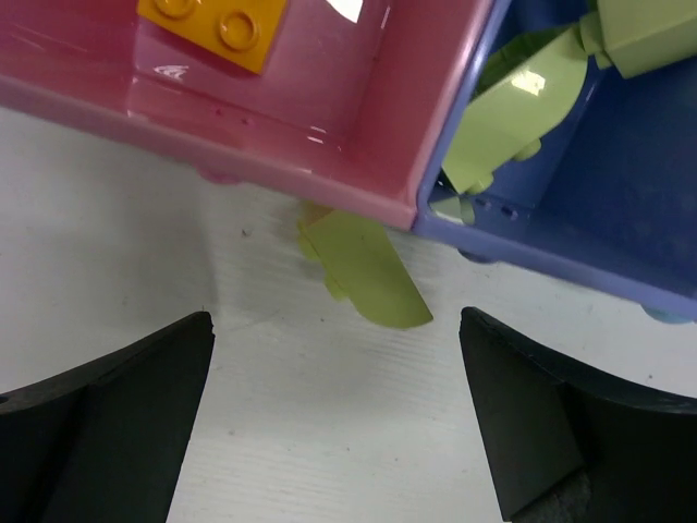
> I want to know how far the spot at <141, 112> is from the camera. Report lengths in inches. Reply in plain English.
The distance between the camera and the spot at <141, 112> comes out to 2.7 inches.
> Report the depth value at the spot at <36, 275>. Report lengths in inches. Reply in plain English.
The depth of the spot at <36, 275> is 5.7 inches.
> Who's closer to the camera, the spot at <99, 325> or the spot at <221, 429>? Reply in plain English.
Depth-wise, of the spot at <99, 325> and the spot at <221, 429>, the nearer is the spot at <99, 325>.
> Is the spot at <645, 109> farther from the camera than the spot at <98, 260>, or is it the other way around? Reply in plain English.
Between the spot at <645, 109> and the spot at <98, 260>, the one lying at greater depth is the spot at <98, 260>.
